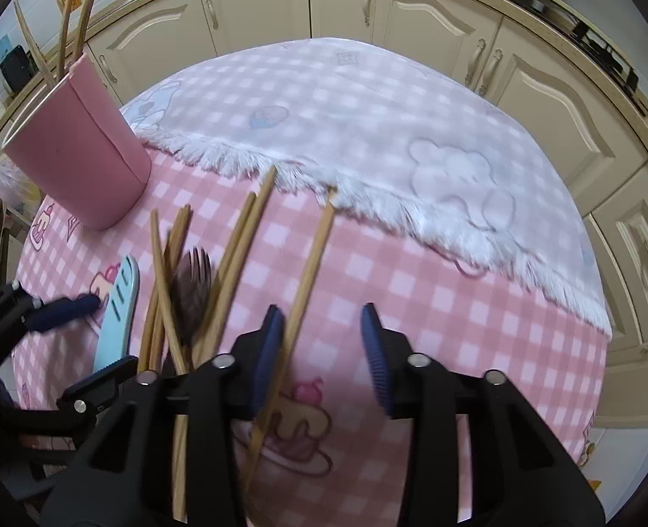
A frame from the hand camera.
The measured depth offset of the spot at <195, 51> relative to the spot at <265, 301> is 53.1 cm.
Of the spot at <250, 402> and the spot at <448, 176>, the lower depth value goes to the spot at <250, 402>.
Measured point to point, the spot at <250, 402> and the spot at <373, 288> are 8.4 cm apart.
